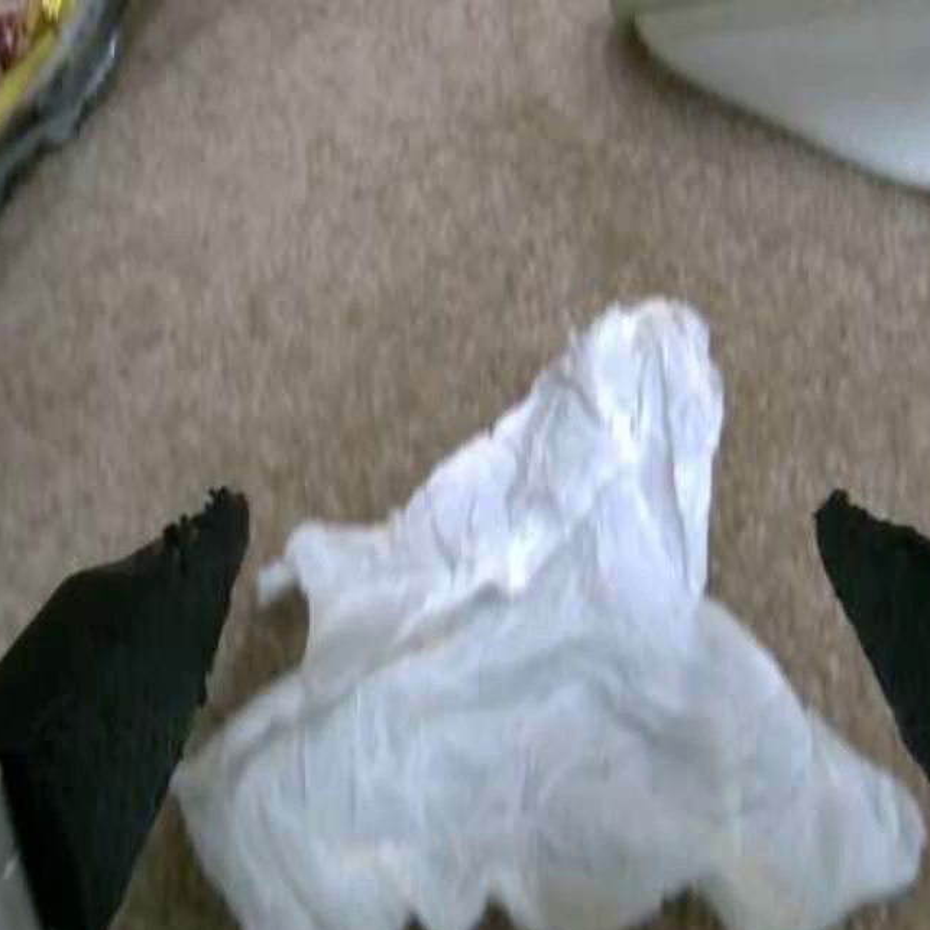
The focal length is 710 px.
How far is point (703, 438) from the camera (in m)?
0.157
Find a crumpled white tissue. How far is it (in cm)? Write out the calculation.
Location: (550, 667)
Opposite edges: (195, 853), (733, 616)
Span in pixels = sqrt((733 - 195)**2 + (853 - 616)**2) = 588 px
Actual span ~ 10.5 cm
Depth = focal length * actual span / span in pixels = 710 * 10.5 / 588 = 12.7 cm
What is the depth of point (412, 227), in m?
0.194
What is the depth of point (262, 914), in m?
0.115
